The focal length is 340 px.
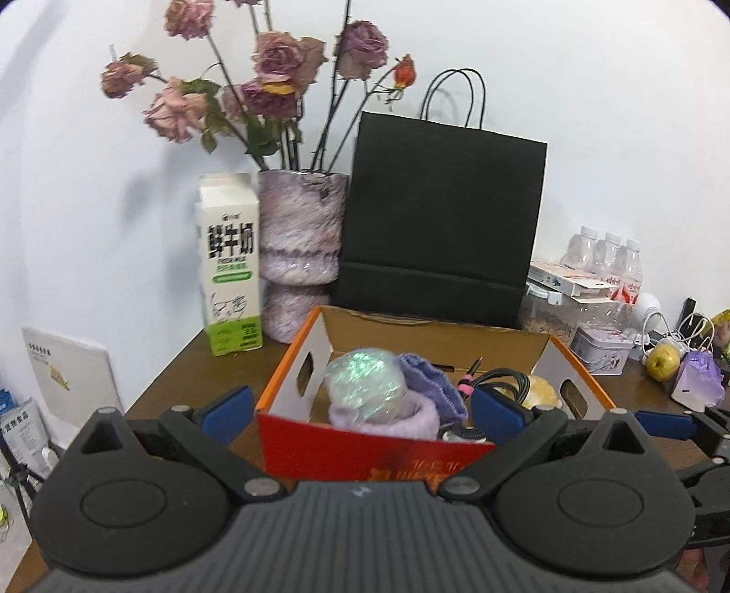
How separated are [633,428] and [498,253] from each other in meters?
0.375

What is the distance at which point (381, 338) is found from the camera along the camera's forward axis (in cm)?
44.2

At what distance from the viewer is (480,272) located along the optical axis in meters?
0.430

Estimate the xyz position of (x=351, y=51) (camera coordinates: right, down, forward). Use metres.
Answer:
(-0.012, -0.260, 0.280)

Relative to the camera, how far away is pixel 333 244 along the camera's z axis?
436 millimetres

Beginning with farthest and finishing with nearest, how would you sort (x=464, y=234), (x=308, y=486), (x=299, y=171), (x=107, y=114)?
(x=107, y=114)
(x=464, y=234)
(x=299, y=171)
(x=308, y=486)

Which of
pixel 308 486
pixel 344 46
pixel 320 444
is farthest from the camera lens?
pixel 344 46

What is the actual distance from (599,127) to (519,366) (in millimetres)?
453

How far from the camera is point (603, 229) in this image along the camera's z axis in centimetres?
50.6

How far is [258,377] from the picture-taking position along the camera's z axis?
0.392m

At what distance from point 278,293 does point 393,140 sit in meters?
0.253

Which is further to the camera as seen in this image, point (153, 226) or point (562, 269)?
point (153, 226)

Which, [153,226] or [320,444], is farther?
[153,226]

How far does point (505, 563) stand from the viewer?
38mm

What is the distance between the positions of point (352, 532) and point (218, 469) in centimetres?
3.4

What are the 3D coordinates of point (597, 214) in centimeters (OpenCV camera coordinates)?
(42.7, -16.3, 49.8)

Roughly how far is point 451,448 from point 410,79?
31.5 cm

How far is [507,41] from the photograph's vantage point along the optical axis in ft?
1.326

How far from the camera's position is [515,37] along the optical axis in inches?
15.71

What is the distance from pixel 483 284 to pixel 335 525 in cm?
42.2

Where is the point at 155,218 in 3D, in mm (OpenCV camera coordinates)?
(-381, -158, 530)

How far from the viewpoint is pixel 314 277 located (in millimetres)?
430

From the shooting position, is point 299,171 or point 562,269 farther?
point 562,269
